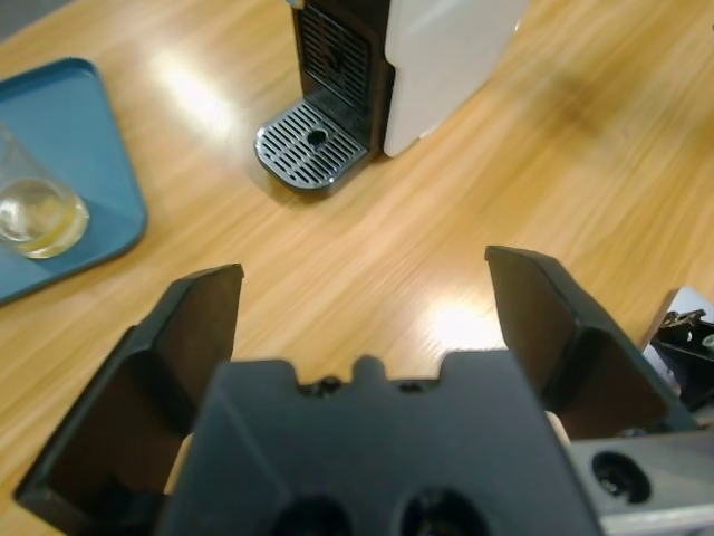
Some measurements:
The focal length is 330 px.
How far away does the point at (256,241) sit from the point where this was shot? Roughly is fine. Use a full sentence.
Along the camera's viewing axis, the point at (256,241) is 278 mm out.
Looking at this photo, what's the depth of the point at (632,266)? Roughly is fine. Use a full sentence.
The depth of the point at (632,266) is 295 mm.
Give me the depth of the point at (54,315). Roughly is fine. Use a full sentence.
The camera is separated from the point at (54,315) by 248 mm.
